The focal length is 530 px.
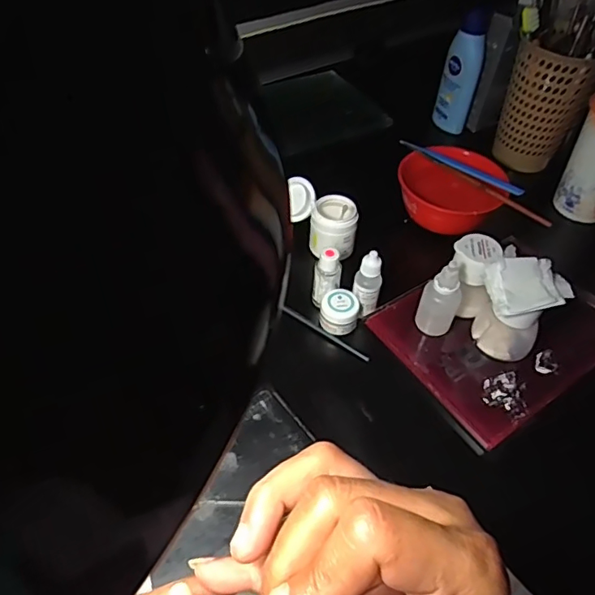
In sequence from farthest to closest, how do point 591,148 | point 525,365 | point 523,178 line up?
point 523,178
point 591,148
point 525,365

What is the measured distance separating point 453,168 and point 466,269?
15.1 cm

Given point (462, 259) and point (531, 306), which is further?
point (462, 259)

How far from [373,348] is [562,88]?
0.348m

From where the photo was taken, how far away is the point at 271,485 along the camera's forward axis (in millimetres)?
204

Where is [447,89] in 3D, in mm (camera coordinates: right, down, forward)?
(186, -258, 650)

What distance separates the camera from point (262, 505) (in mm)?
200

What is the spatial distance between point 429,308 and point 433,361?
4.5cm

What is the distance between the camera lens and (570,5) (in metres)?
0.561

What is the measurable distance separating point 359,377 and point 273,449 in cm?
9.7

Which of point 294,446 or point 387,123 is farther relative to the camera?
point 387,123

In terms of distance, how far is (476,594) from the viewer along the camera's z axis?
168 mm

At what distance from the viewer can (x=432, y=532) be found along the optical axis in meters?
0.171

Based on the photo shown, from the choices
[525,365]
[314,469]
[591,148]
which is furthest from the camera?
[591,148]

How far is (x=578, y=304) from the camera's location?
47.5 centimetres

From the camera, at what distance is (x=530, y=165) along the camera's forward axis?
630mm

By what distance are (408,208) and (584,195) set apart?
190 mm

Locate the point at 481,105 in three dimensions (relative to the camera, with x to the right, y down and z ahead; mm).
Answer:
(231, -240, 656)

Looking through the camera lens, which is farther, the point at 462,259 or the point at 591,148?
the point at 591,148

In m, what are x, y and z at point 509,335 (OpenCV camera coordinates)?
(0.181, 0.033, 0.449)

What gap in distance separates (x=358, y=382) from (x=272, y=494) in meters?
0.235

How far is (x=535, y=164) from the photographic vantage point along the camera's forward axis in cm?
62.8

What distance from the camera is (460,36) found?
0.605 meters
